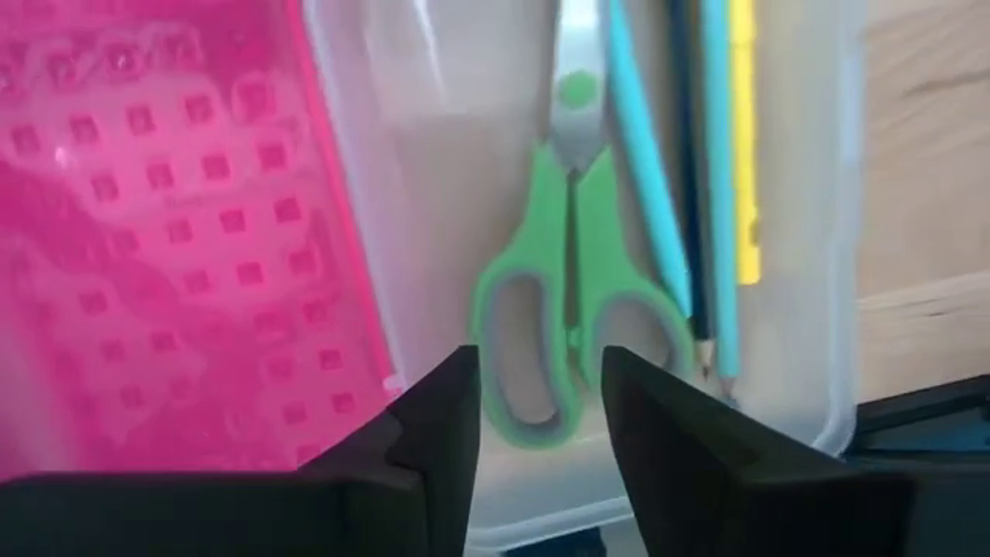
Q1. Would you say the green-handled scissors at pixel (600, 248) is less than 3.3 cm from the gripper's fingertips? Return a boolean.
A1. false

